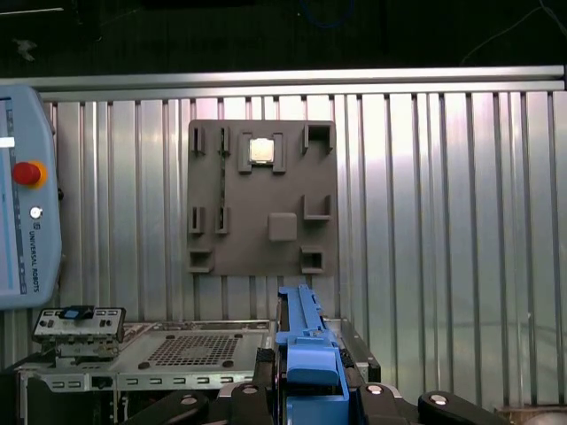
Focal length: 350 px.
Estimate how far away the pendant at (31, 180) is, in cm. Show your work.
True size ≈ 29.0 cm
Edges: (31, 88), (31, 307)
Size in pixels = 307 − 88 = 219 px
Depth = focal length × true size / size in pixels = 350 × 29.0 / 219 = 46.3 cm
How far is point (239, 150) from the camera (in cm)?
48.1
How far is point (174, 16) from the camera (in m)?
1.34
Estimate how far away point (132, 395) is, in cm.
40.9
